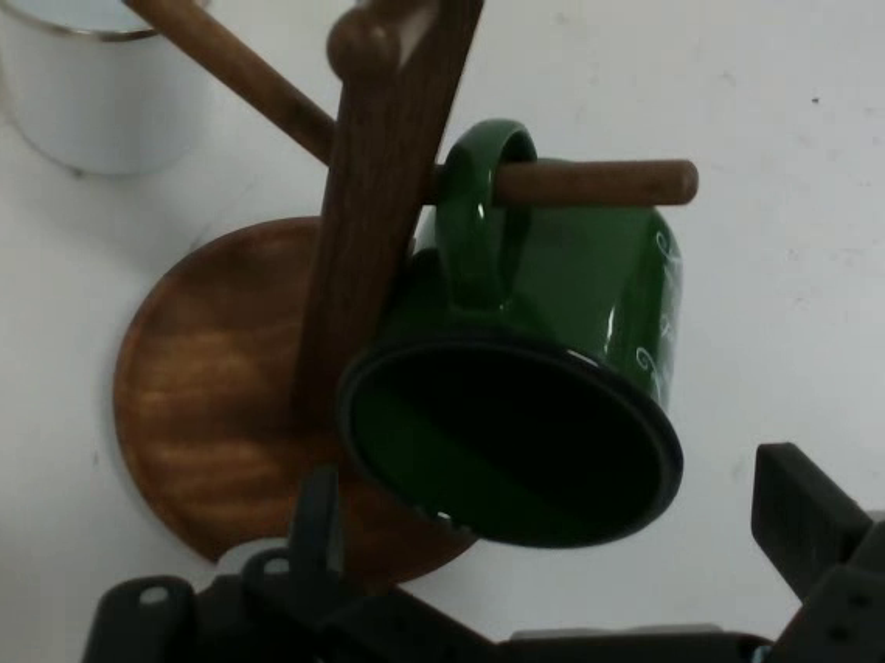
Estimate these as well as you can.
Give an estimate of the overall length of the peg. Roughly is fine.
about 4 cm
Please report the distance between the lens and the peg. Roughly is fine.
about 20 cm
how far between the green mug @ (573,311) and the peg @ (589,182)
Roughly is fine.
about 3 cm
Camera distance of the green mug? Roughly is fine.
about 22 cm
